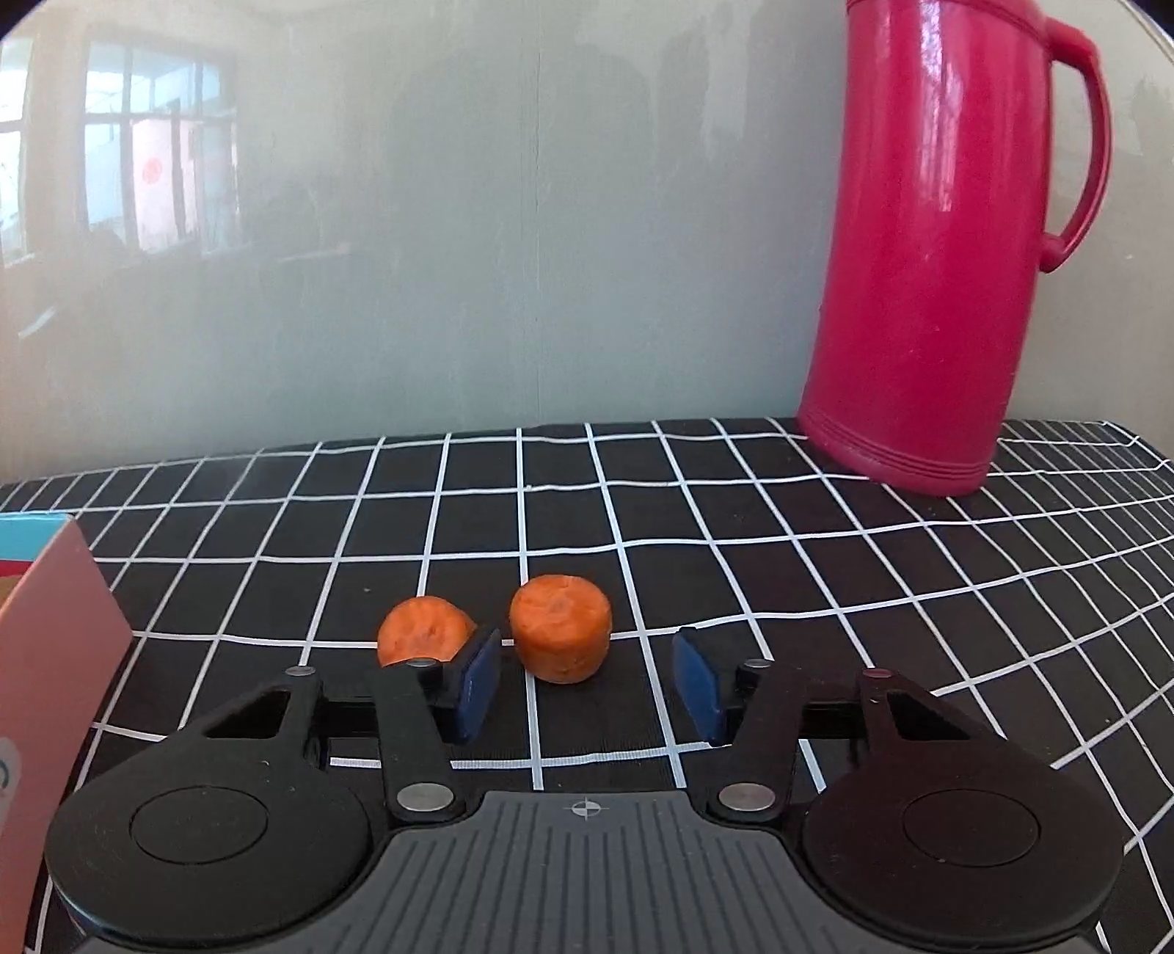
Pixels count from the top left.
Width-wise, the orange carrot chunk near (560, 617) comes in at 3.0 cm.
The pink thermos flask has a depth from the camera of 20.9 cm.
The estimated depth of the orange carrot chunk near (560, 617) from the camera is 15.9 cm.
